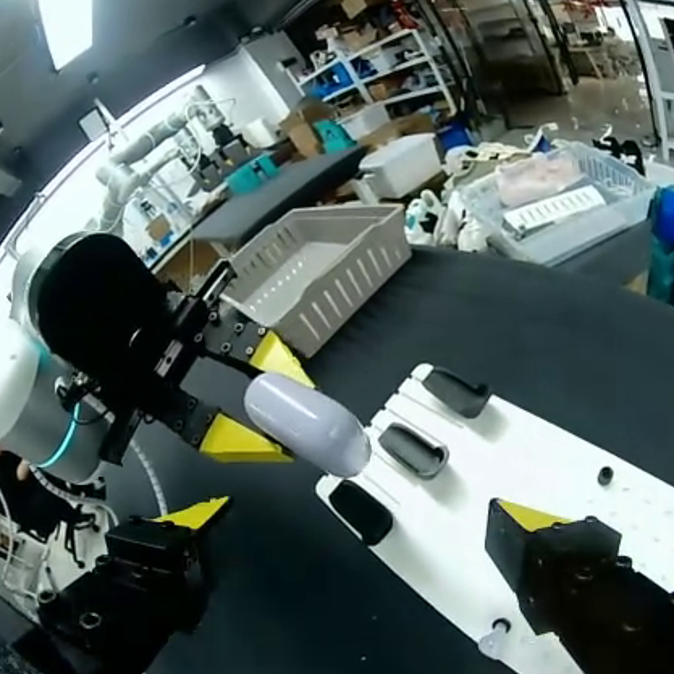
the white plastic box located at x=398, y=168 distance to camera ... 143 cm
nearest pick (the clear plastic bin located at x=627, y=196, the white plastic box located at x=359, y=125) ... the clear plastic bin
